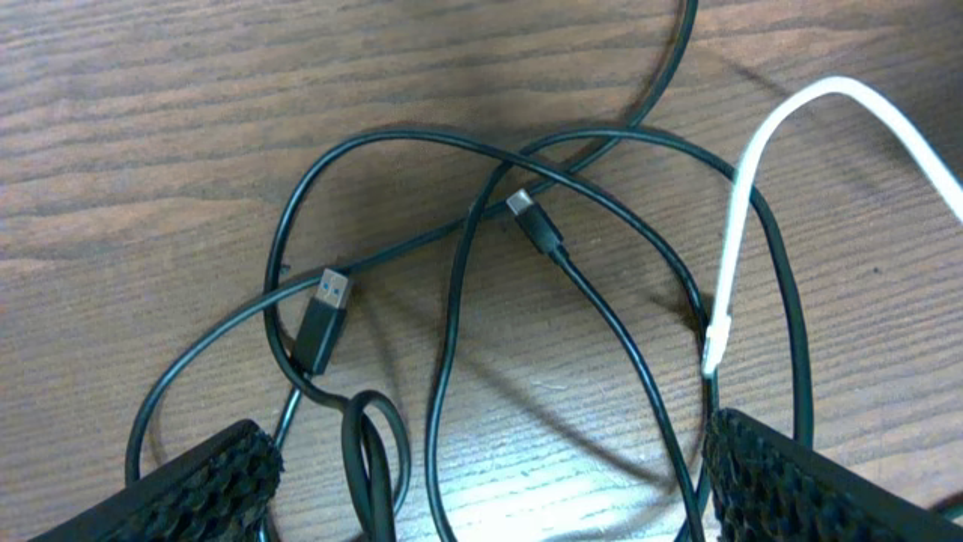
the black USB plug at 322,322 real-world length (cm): 3.9
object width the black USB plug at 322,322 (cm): 1.4
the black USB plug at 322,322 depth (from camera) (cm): 18.2
